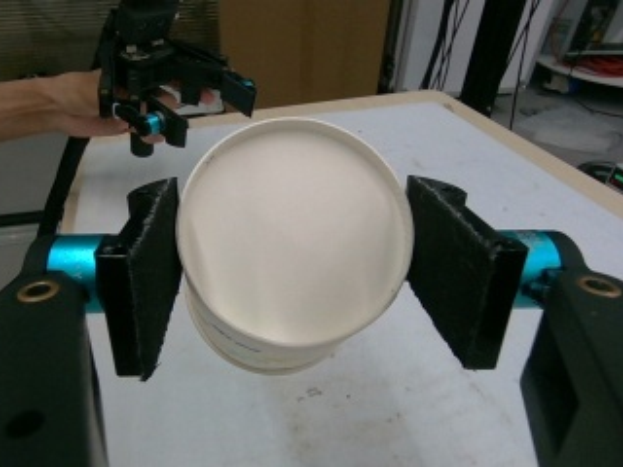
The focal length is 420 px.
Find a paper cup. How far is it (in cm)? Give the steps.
Position in the image: (294, 228)
Edges: (216, 147), (356, 331)
Apparent size = √((356 - 216)² + (331 - 147)²) = 231 px
Real size ≈ 5.4 cm
Depth = focal length · real size / apparent size = 420 · 5.4 / 231 = 9.8 cm
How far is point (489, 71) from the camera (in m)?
1.26
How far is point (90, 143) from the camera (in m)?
0.55
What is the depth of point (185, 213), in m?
0.10
